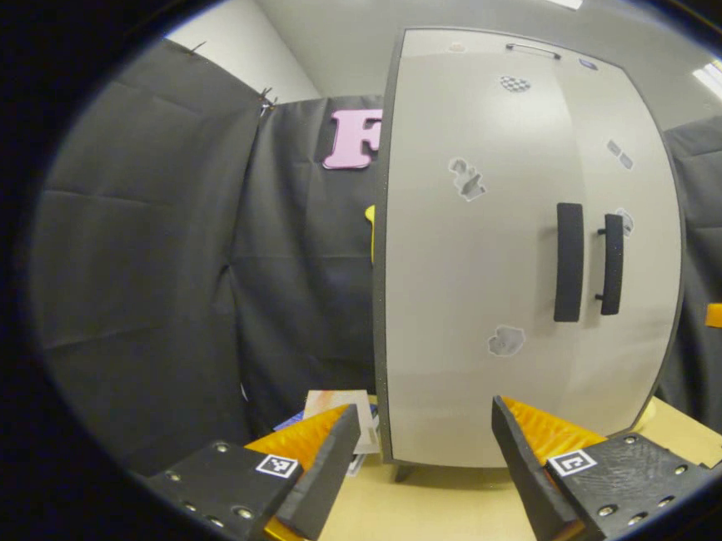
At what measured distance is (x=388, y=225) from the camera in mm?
326

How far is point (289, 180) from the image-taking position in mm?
982

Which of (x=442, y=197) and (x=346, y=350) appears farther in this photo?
(x=346, y=350)

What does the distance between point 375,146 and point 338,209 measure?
30.6 cm

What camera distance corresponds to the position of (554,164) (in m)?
0.235

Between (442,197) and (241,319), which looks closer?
(442,197)

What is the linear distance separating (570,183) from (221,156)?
3.600 feet

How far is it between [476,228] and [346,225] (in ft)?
2.230

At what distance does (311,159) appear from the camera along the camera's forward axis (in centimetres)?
95.2

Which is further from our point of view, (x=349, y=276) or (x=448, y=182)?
(x=349, y=276)

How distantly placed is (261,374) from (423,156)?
1023 mm

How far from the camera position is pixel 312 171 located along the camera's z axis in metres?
0.956

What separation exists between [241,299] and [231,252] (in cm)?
20.5

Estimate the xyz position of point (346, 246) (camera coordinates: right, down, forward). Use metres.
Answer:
(-0.054, -0.093, 0.924)

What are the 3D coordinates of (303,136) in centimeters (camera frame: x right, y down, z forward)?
(-26.9, -62.6, 96.7)

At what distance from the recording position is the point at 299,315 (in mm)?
954

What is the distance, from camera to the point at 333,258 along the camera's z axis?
3.060 ft

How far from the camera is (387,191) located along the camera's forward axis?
0.325 metres

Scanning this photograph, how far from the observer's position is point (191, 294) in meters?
0.752

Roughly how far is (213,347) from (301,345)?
1.109 ft

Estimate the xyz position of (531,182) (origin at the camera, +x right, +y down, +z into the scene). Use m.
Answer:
(0.194, -0.121, 0.249)
